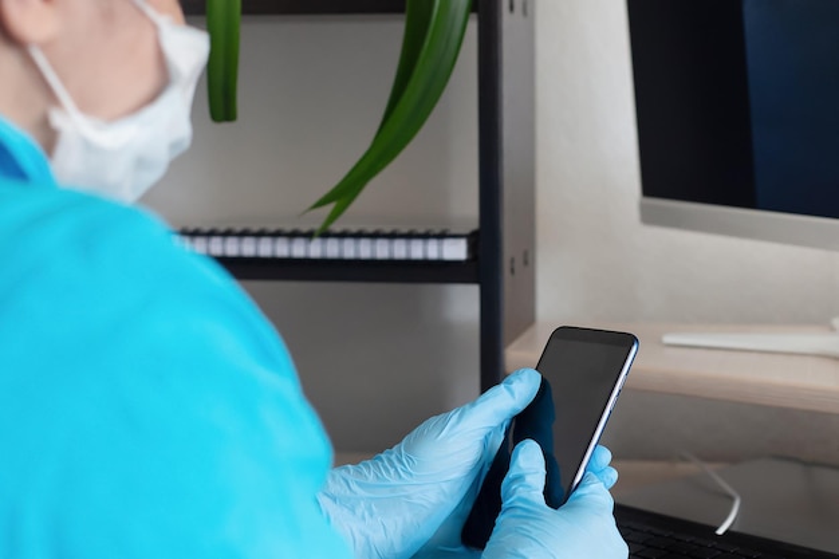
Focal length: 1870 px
Question: What's the camera's distance to the smartphone (cm)? Just the number.
Answer: 106.4

Question: how long the smartphone in real life
Report lengths in cm. Just the number.
Answer: 14.5

